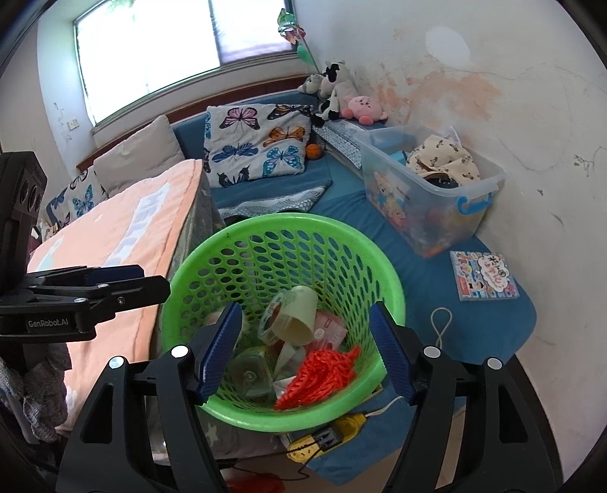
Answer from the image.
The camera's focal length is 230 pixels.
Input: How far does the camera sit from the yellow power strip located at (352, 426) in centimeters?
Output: 31.9 cm.
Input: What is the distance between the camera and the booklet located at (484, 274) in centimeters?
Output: 51.4 cm.
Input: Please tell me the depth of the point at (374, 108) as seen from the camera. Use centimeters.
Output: 91.8 cm.
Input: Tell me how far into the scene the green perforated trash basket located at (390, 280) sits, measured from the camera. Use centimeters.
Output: 23.3 cm.
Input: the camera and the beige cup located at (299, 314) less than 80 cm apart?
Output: Yep.
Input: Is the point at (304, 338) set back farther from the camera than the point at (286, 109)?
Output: Nope.
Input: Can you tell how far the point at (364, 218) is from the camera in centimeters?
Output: 76.1 cm.
